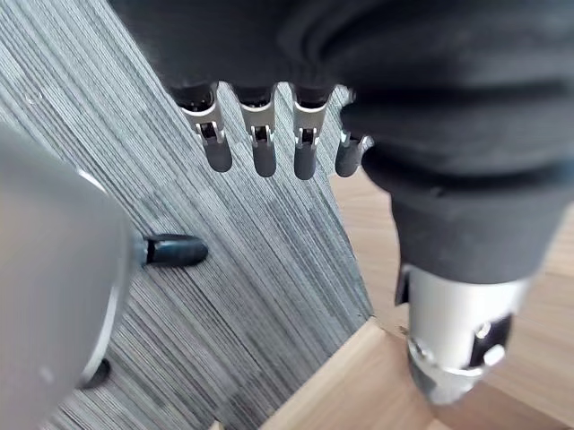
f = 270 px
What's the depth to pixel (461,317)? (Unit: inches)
About 2.8 inches.
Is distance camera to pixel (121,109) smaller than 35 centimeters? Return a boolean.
False
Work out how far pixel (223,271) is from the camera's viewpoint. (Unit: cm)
The camera is 60.2 centimeters from pixel (223,271).
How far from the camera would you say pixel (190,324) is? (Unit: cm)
About 57.7 centimeters from the camera.
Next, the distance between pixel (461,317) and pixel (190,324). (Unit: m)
roughly 0.603 meters
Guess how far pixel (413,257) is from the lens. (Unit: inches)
Around 2.5 inches.
